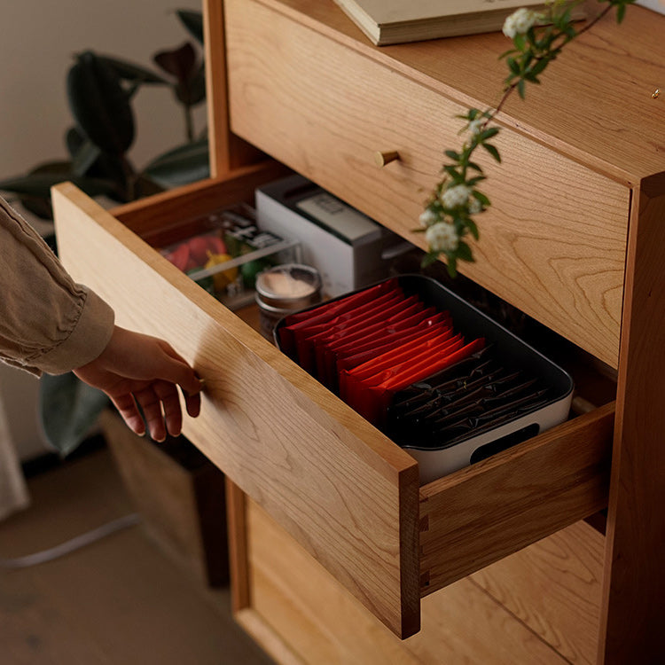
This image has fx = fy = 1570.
Prompt: i need the depth for the white cardboard box
Answer in a sentence.
Response: The depth is 1.67 m.

Prompt: Could you estimate how far the point at (582,176) is from the camera? Tell me briefly.
Response: Roughly 1.30 m from the viewpoint.

Prompt: Given the open drawer and the small round container, return the one farther from the camera. Answer in a sentence.
Response: The small round container is deeper.

Prompt: Is the point at (487,343) more remote from the camera than the point at (258,187)?
Response: No

Prompt: How far into the scene is the point at (375,32), counting from the camera? Answer in a sentence.
Response: The camera is 1.45 m from the point at (375,32).

Prompt: What's the 3D distance the open drawer @ (319,429) to the white cardboard box @ (325,233)? Tell me briefly.
Response: Approximately 0.37 m.

Prompt: Give the 3D distance separating the point at (582,176) and the point at (487,343). Tell me briefly.
Response: Around 0.25 m.

